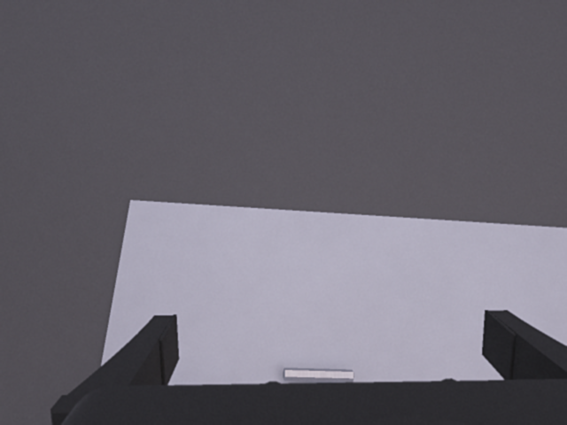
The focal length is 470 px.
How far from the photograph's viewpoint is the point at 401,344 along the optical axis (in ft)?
0.848

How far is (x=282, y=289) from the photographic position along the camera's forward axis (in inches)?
10.41

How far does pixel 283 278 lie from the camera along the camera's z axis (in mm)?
267

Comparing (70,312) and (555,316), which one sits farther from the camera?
(555,316)

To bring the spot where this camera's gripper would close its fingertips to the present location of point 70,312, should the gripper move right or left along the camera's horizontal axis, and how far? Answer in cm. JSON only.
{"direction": "left", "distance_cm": 12.7}

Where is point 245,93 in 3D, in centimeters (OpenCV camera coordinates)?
(-2.6, -8.3, 32.7)

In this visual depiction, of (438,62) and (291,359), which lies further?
(438,62)

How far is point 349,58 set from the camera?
355 millimetres

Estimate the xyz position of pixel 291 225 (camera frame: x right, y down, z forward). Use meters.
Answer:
(0.005, 0.008, 0.283)

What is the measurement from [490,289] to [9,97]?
324mm

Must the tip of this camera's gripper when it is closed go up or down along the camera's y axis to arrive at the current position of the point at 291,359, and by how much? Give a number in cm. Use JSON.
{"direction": "down", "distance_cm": 4.0}

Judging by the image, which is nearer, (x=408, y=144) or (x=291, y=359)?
(x=291, y=359)

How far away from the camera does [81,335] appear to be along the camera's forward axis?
241mm

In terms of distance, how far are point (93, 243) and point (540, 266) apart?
270 mm

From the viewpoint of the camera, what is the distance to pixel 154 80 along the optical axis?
322 millimetres

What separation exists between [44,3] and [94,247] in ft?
0.659

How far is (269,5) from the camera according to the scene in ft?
1.215

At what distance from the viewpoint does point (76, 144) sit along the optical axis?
0.292 m

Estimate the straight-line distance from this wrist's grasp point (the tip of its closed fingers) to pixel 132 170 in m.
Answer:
0.190

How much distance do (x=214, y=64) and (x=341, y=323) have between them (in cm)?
20.2

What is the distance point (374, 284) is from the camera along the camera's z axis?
0.894 feet

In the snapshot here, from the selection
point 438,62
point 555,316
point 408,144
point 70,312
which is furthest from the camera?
point 438,62

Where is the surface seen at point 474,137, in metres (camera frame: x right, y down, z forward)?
(0.137, -0.054, 0.335)

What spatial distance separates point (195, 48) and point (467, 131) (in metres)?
0.206

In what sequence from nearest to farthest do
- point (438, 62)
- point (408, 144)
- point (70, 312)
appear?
point (70, 312) < point (408, 144) < point (438, 62)

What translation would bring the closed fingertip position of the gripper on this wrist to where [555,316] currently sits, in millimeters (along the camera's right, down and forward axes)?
(147, 24, 132)

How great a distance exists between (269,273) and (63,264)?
114 mm
